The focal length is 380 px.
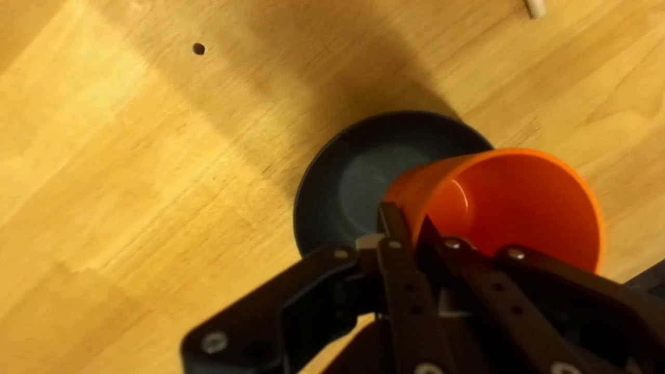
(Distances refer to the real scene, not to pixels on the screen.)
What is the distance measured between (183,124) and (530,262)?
0.288m

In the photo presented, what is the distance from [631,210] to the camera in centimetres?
37.5

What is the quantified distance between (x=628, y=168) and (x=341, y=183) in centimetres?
27.1

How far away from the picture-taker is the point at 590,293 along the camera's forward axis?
0.101 metres

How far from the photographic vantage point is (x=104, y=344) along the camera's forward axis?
1.322ft

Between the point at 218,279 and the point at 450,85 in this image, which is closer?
the point at 450,85

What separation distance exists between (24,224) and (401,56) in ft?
1.208

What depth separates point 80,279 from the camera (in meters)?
0.372

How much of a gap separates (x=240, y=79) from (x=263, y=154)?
0.066m

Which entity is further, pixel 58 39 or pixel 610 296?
pixel 58 39

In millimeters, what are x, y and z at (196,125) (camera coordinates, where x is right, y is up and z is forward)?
(-117, 53, 323)

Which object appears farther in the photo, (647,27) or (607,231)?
(607,231)

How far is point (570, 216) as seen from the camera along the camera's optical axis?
0.548 ft

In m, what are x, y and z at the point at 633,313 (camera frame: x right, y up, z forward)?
(0.073, -0.031, 0.094)

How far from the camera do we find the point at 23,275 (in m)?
0.367

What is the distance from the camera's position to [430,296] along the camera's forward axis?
3.71 inches

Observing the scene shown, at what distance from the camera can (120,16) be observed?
0.290 m

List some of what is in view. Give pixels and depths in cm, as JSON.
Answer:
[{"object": "bowl", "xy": [332, 182], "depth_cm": 33.0}, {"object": "cup", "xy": [540, 202], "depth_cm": 18.0}]
